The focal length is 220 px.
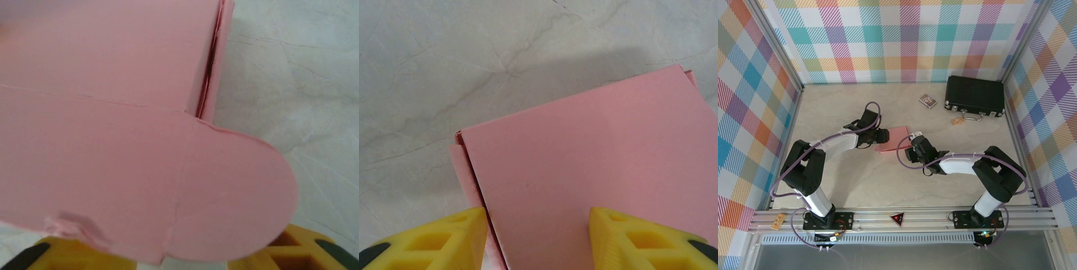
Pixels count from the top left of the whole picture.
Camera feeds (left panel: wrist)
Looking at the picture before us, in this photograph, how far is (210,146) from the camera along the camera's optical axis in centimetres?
6.4

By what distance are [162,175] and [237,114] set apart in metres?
0.100

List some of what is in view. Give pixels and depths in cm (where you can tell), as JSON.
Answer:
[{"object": "paper box", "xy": [112, 141]}, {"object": "table", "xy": [297, 73], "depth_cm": 15.1}]

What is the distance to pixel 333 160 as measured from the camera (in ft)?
0.421

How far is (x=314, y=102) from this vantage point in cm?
14.2

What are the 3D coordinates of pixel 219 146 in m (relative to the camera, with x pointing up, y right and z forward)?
(-0.003, 0.012, 0.064)

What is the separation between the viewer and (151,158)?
60 mm

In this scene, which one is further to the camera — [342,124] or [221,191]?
[342,124]

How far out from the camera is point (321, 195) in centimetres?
12.3

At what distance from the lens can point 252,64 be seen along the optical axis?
15.7cm

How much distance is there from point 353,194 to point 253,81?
0.291 feet

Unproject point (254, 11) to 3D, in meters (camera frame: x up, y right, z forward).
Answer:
(0.099, 0.062, 0.174)

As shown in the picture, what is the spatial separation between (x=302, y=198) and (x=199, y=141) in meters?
0.093

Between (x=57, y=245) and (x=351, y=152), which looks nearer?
(x=57, y=245)

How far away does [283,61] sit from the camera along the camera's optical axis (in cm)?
15.5

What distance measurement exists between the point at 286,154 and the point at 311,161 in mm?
15

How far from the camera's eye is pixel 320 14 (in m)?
0.167
